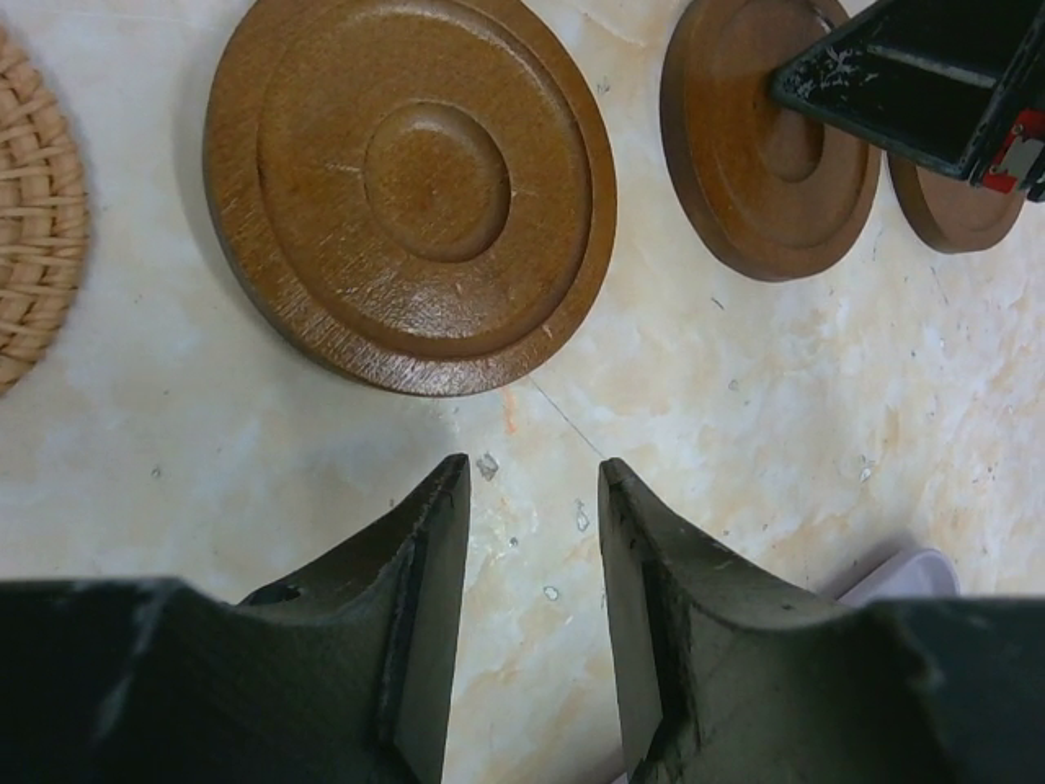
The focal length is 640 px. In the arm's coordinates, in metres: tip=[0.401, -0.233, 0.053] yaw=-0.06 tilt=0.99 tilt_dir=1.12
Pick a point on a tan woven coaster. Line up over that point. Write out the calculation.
Tan woven coaster: at (41, 172)
Spot straight below the gripper: (473, 462)
Gap right in the image: about -0.098 m
Gap up in the image: about 0.062 m
Image right, in the arm's axes = (cos(yaw), sin(yaw)) = (cos(-0.06), sin(-0.06)) = (0.998, -0.060)
Image up, in the arm's axes = (-sin(yaw), cos(yaw)) = (0.060, 0.998)
Move = gap right * image right + gap up * image up = -0.098 * (0.998, -0.060) + 0.062 * (0.060, 0.998) = (-0.094, 0.068) m
Target = tip + move = (0.401, -0.233) + (-0.094, 0.068) = (0.307, -0.165) m
Distance to move = sqrt((-0.094)^2 + 0.068^2) = 0.116 m
Lined up before the move (within 0.02 m)? 0.116 >= 0.02, so no
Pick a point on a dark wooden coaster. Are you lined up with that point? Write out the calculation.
Dark wooden coaster: at (956, 216)
Spot straight below the gripper: (473, 462)
Gap right in the image: about 0.235 m
Gap up in the image: about 0.101 m
Image right, in the arm's axes = (cos(yaw), sin(yaw)) = (cos(-0.06), sin(-0.06)) = (0.998, -0.060)
Image up, in the arm's axes = (-sin(yaw), cos(yaw)) = (0.060, 0.998)
Move = gap right * image right + gap up * image up = 0.235 * (0.998, -0.060) + 0.101 * (0.060, 0.998) = (0.241, 0.087) m
Target = tip + move = (0.401, -0.233) + (0.241, 0.087) = (0.642, -0.146) m
Distance to move = sqrt(0.241^2 + 0.087^2) = 0.256 m
Lined up (within 0.02 m)? 0.256 >= 0.02, so no
